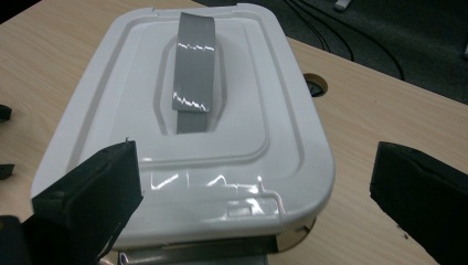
1. In this picture, how far from the camera is the grey handle (centimetres)? Number only.
17.9
2. In this picture, how far from the camera is the white lid (centimetres)? Number only.
18.1
3. Tell me how wide the grey handle is. Measure in centimetres. Number only.
2.8
